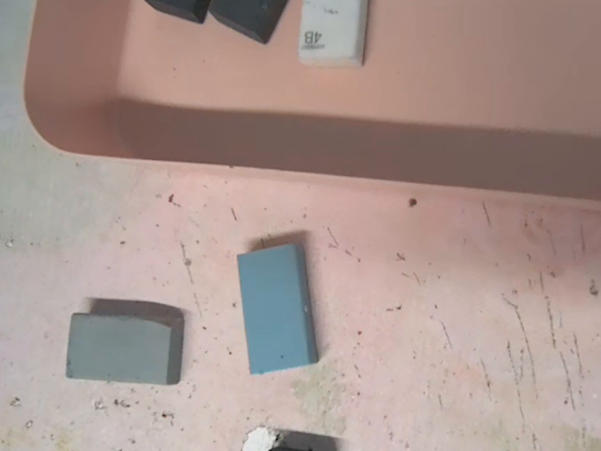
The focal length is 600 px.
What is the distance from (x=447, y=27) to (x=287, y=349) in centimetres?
13.4

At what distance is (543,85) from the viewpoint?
22.4cm

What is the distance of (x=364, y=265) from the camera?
23.7cm

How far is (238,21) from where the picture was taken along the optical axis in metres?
0.260

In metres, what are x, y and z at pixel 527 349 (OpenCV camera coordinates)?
(0.085, 0.043, 0.211)

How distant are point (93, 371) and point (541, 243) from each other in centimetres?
18.3

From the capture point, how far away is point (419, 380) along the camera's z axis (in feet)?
0.730

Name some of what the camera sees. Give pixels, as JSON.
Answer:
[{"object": "storage box", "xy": [424, 178]}]

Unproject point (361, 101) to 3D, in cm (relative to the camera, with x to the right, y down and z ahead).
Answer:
(2.7, -4.6, 24.8)

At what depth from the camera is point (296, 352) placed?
231 millimetres

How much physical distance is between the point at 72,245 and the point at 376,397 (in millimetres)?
147

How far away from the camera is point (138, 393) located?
0.261 m

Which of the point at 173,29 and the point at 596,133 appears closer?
the point at 596,133

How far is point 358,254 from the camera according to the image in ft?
0.782

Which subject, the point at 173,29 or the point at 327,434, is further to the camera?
the point at 173,29

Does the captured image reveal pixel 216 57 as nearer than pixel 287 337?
No

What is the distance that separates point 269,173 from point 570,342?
129mm

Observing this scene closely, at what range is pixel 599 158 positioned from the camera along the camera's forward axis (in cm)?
21.2
